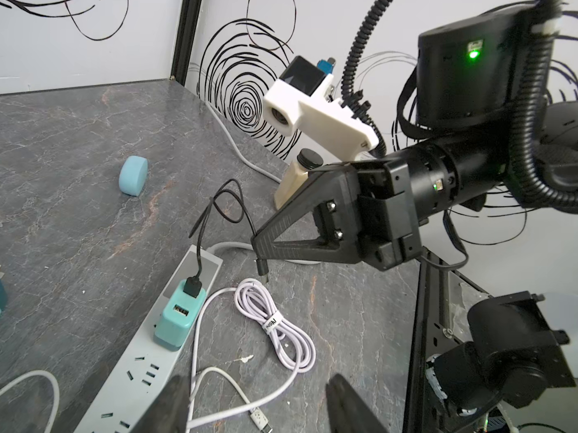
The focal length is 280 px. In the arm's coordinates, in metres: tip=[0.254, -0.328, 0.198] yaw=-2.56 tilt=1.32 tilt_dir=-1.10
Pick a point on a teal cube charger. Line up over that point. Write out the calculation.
Teal cube charger: pixel (175, 318)
Where the gripper would land: below the image
Gap right in the image: about -0.022 m
Gap up in the image: about 0.081 m
Image right, in the arm's axes = (cos(yaw), sin(yaw)) = (cos(-2.56), sin(-2.56)) = (-0.836, -0.549)
Image up, in the arm's axes = (-sin(yaw), cos(yaw)) = (0.549, -0.836)
Move = gap right * image right + gap up * image up = -0.022 * (-0.836, -0.549) + 0.081 * (0.549, -0.836) = (0.063, -0.056) m
Goal = tip + move = (0.254, -0.328) + (0.063, -0.056) = (0.317, -0.384) m
Length of the move = sqrt(0.063^2 + (-0.056)^2) = 0.084 m
Lined up before moving (within 0.02 m)? 0.084 >= 0.02, so no
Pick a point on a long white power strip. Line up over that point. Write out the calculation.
Long white power strip: pixel (137, 369)
Where the gripper would land: below the image
Gap right in the image: about -0.041 m
Gap up in the image: about 0.057 m
Image right, in the arm's axes = (cos(yaw), sin(yaw)) = (cos(-2.56), sin(-2.56)) = (-0.836, -0.549)
Image up, in the arm's axes = (-sin(yaw), cos(yaw)) = (0.549, -0.836)
Move = gap right * image right + gap up * image up = -0.041 * (-0.836, -0.549) + 0.057 * (0.549, -0.836) = (0.066, -0.025) m
Goal = tip + move = (0.254, -0.328) + (0.066, -0.025) = (0.320, -0.353) m
Length of the move = sqrt(0.066^2 + (-0.025)^2) = 0.071 m
Lined up before moving (within 0.02 m)? 0.071 >= 0.02, so no
